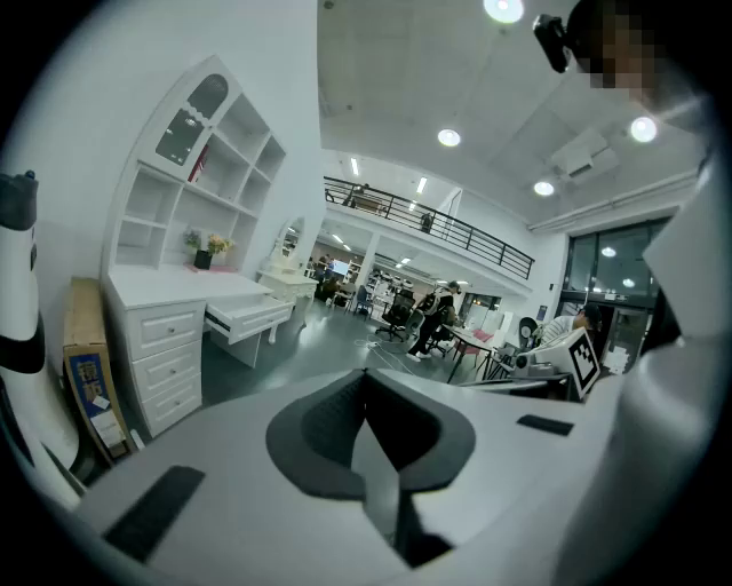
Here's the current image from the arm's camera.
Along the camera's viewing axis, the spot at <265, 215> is 65 in out.
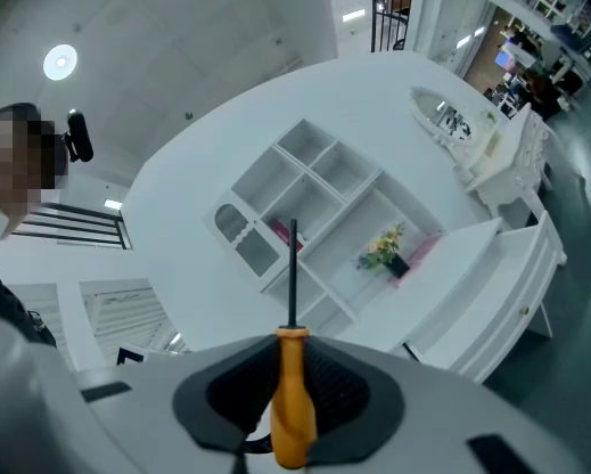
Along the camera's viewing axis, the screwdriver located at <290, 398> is 3 in out.
